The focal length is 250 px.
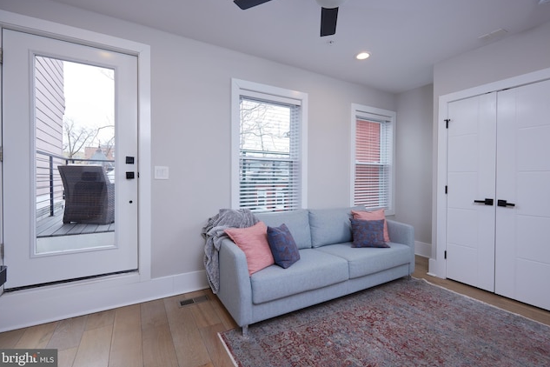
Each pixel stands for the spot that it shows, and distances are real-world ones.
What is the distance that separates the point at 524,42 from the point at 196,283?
429 cm

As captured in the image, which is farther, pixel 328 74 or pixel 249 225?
pixel 328 74

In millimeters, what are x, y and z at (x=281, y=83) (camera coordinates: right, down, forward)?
(92, -1319, 3255)

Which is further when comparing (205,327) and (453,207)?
(453,207)

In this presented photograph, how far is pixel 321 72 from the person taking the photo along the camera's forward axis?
11.6 ft

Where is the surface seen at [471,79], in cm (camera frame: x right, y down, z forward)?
(233, -123, 291)

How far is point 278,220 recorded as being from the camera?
2858mm

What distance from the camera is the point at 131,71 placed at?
2.46 m

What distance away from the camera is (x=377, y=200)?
4.33 metres

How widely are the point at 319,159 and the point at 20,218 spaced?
3247mm

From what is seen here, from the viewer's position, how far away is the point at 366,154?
417 cm

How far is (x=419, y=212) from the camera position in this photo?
13.4 ft

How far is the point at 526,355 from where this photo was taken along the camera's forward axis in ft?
5.77

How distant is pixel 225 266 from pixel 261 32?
7.71ft

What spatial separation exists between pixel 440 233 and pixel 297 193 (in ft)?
6.30

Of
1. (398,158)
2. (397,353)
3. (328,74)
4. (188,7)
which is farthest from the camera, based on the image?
(398,158)

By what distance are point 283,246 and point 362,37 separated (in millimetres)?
2325

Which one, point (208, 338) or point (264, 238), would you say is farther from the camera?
point (264, 238)

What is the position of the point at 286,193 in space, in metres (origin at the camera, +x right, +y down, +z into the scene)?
(0.16, 0.14, 3.44)

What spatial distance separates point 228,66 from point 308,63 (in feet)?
3.53

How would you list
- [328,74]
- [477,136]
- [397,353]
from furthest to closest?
[328,74]
[477,136]
[397,353]

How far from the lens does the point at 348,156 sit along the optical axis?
3.88 m

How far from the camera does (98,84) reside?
7.75 ft
